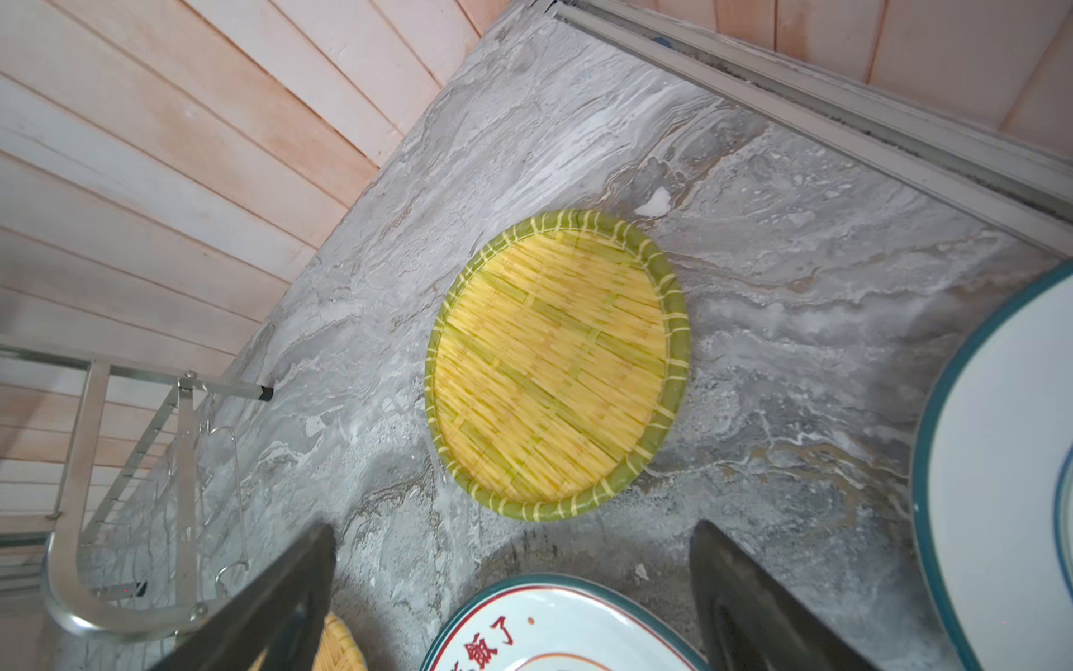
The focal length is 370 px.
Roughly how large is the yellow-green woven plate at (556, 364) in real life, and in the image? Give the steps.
True span ≈ 17.1 cm
Opposite edges: (488, 506), (625, 221)
Span in the image = √((625 - 488)² + (506 - 221)²) = 316 px
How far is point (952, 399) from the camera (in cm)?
12.8
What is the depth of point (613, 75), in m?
0.289
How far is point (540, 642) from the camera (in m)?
0.189
